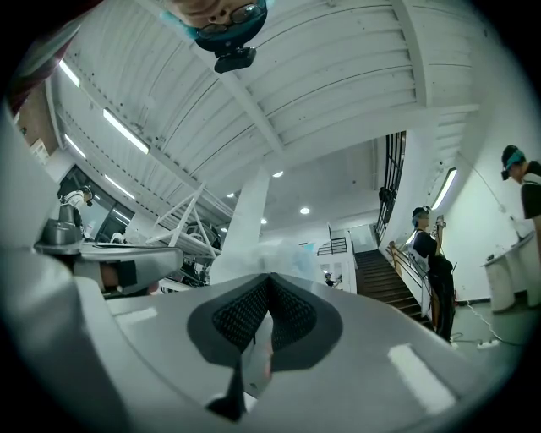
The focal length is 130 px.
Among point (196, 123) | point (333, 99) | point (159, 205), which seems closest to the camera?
point (333, 99)

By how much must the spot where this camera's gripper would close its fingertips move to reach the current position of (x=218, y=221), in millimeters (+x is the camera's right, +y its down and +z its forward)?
(-729, 81, 1607)

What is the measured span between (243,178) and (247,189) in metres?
0.56

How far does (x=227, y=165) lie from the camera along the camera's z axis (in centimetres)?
220.0

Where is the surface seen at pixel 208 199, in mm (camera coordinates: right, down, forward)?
(-679, -143, 1301)

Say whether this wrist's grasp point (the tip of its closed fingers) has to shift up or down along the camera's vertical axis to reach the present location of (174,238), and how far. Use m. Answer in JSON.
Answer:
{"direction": "down", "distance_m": 0.155}

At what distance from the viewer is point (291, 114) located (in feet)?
4.60

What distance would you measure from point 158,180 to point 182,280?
3001mm

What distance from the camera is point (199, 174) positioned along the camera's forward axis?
96.64 inches

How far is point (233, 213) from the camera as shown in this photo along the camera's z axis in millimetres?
1462

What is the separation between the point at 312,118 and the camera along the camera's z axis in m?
1.40

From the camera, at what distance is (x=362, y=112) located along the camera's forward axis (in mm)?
1173

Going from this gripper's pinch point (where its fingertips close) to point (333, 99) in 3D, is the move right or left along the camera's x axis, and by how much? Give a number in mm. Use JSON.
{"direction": "right", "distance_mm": 756}

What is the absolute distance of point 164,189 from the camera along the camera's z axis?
3.00m

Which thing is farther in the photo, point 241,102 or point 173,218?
point 173,218

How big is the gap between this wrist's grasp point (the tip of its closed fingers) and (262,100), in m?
1.87

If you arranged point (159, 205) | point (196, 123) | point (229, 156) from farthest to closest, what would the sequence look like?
point (159, 205) → point (229, 156) → point (196, 123)

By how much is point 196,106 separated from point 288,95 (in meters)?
1.27

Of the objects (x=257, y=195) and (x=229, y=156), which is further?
(x=229, y=156)

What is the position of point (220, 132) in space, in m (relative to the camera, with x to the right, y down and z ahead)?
(-0.773, -1.216, 1.686)

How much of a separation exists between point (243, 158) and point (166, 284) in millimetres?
2002

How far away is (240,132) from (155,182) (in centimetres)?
293.6

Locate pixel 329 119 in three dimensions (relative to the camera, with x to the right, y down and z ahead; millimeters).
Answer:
(755, -1206, 1367)

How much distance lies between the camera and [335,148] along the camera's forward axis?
4.688ft

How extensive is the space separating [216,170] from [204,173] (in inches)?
12.63

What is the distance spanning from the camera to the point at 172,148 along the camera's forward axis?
6.302 feet

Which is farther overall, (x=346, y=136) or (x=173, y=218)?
(x=173, y=218)
